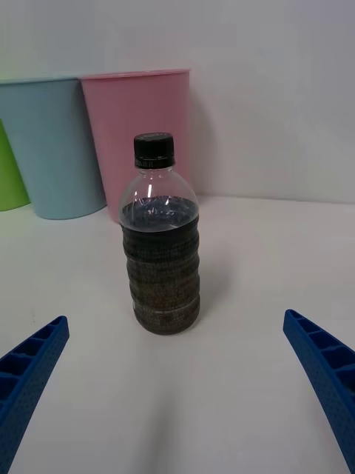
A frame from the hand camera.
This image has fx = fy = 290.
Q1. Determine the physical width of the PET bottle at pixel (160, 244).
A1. about 6.4 centimeters

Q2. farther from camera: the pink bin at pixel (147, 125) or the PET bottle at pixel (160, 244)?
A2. the pink bin

